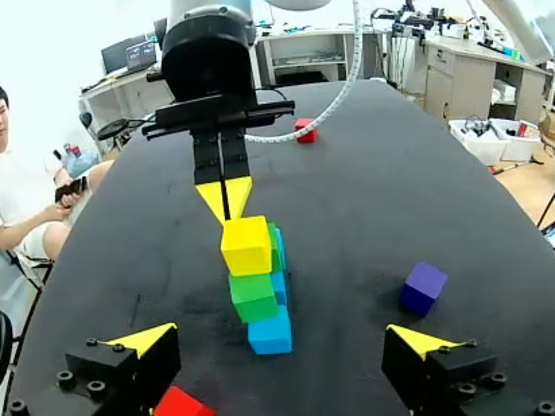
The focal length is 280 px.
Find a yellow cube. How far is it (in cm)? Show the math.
Pixel: (247, 245)
Edge pixels: (244, 218), (248, 274)
Span in pixels = √((248 - 244)² + (274 - 218)²) = 56 px
True span ≈ 4.1 cm
Depth = focal length × true span / span in pixels = 280 × 4.1 / 56 = 20.5 cm
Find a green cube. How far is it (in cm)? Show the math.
Pixel: (253, 294)
Edge pixels: (231, 301), (274, 292)
Span in pixels = √((274 - 231)² + (301 - 292)²) = 44 px
True span ≈ 3.0 cm
Depth = focal length × true span / span in pixels = 280 × 3.0 / 44 = 19.1 cm
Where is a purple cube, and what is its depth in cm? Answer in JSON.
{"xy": [423, 286], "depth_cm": 21.2}
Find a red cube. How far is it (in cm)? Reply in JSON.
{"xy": [181, 413], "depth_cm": 16.1}
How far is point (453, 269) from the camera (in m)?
0.25
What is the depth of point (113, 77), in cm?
213.7
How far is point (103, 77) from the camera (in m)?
2.36
